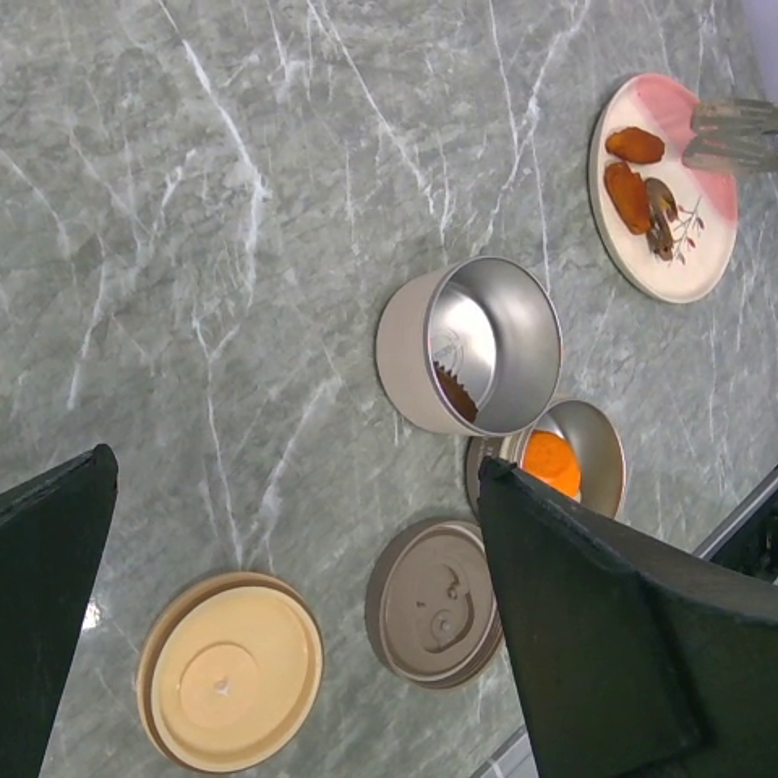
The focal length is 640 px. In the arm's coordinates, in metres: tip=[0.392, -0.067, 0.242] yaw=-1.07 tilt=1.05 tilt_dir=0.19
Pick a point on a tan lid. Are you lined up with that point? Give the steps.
Tan lid: pixel (230, 668)
Going straight down, the gripper lands at: (119, 456)
Gap right in the image ≈ 0.066 m
Gap up in the image ≈ -0.123 m
Image right, in the arm's axes = (cos(yaw), sin(yaw)) = (cos(-1.07), sin(-1.07)) = (0.480, -0.877)
Image up, in the arm's axes = (-sin(yaw), cos(yaw)) = (0.877, 0.480)
Move = gap right · image right + gap up · image up = 0.066 · (0.480, -0.877) + (-0.123) · (0.877, 0.480) = (-0.076, -0.117) m
New position = tip + move = (0.392, -0.067) + (-0.076, -0.117) = (0.316, -0.184) m
Distance to move = √((-0.076)² + (-0.117)²) = 0.140 m
Lined up (within 0.02 m)? 0.140 ≥ 0.02, so no
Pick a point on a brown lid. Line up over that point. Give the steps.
Brown lid: pixel (431, 616)
Going straight down, the gripper lands at: (119, 456)
Gap right in the image ≈ 0.215 m
Gap up in the image ≈ -0.111 m
Image right, in the arm's axes = (cos(yaw), sin(yaw)) = (cos(-1.07), sin(-1.07)) = (0.480, -0.877)
Image up, in the arm's axes = (-sin(yaw), cos(yaw)) = (0.877, 0.480)
Move = gap right · image right + gap up · image up = 0.215 · (0.480, -0.877) + (-0.111) · (0.877, 0.480) = (0.006, -0.242) m
New position = tip + move = (0.392, -0.067) + (0.006, -0.242) = (0.398, -0.309) m
Distance to move = √(0.006² + (-0.242)²) = 0.242 m
Already lined up (within 0.02 m)? 0.242 ≥ 0.02, so no
